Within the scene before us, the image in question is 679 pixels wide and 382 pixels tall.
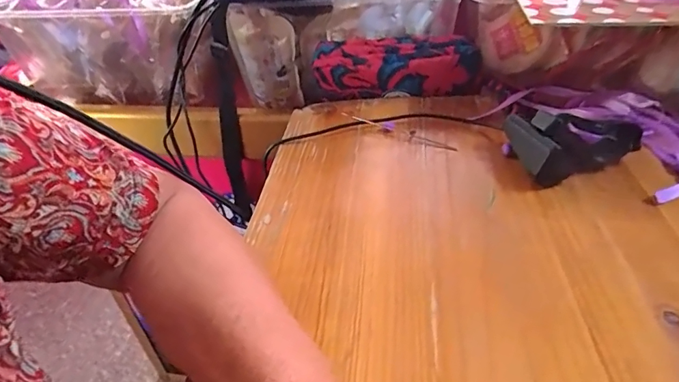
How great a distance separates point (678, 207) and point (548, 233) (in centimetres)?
10.2

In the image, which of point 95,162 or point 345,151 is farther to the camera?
point 345,151

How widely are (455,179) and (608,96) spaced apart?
0.197m

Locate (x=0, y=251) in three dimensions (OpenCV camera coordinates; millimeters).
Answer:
(-166, 30, 219)

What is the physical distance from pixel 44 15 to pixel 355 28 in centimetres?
40.0

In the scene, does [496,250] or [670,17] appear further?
[670,17]

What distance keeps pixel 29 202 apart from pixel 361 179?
0.800ft

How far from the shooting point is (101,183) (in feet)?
0.802

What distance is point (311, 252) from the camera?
323mm

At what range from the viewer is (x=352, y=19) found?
55.5cm

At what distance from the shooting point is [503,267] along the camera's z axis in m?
0.302

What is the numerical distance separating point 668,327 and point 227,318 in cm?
24.1

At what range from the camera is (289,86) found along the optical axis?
0.571 m

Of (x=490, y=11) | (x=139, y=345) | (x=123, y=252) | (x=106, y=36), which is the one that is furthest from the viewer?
(x=139, y=345)

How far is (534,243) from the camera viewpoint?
313mm

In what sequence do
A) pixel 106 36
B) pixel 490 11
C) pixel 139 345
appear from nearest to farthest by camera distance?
pixel 490 11
pixel 106 36
pixel 139 345

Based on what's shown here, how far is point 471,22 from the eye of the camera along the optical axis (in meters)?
0.563

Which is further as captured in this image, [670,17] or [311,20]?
[311,20]

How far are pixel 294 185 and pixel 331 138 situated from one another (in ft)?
0.260

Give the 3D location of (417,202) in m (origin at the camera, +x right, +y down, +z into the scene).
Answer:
(0.064, 0.009, 0.364)

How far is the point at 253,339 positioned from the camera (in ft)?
0.620

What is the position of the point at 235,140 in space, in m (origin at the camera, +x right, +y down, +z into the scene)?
(-0.139, -0.068, 0.598)

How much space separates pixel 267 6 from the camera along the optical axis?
53.9 cm
